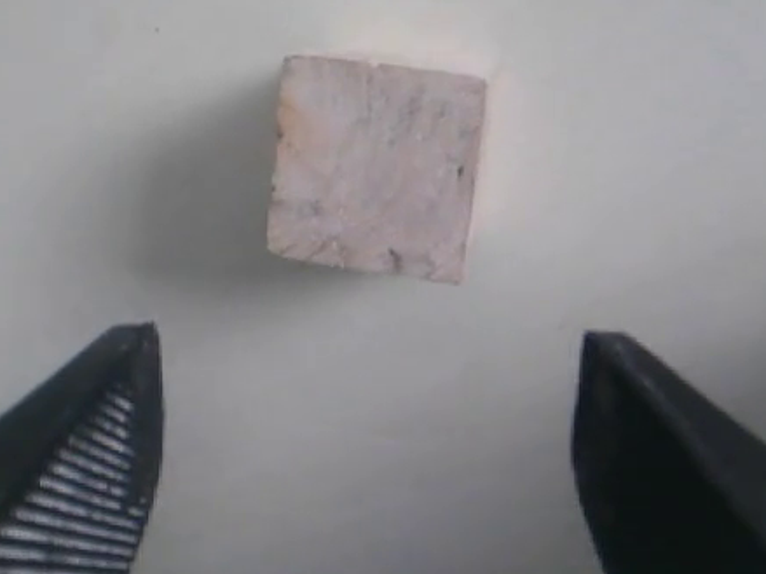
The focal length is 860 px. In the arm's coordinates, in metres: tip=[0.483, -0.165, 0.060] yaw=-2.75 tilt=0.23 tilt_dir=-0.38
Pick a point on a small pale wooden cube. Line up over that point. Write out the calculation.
Small pale wooden cube: pixel (377, 159)
Going straight down, the gripper lands at: (413, 295)
Offset right in the image: about -0.007 m
Offset up in the image: about 0.026 m
Image right, in the arm's axes = (cos(yaw), sin(yaw)) = (cos(-2.75), sin(-2.75)) = (-0.924, -0.382)
Image up, in the arm's axes = (-sin(yaw), cos(yaw)) = (0.382, -0.924)
Move = offset right * image right + offset up * image up = -0.007 * (-0.924, -0.382) + 0.026 * (0.382, -0.924) = (0.016, -0.021) m
Goal = tip + move = (0.483, -0.165) + (0.016, -0.021) = (0.499, -0.186) m
Distance to move = sqrt(0.016^2 + (-0.021)^2) = 0.026 m
Already lined up (within 0.02 m)? 0.026 >= 0.02, so no
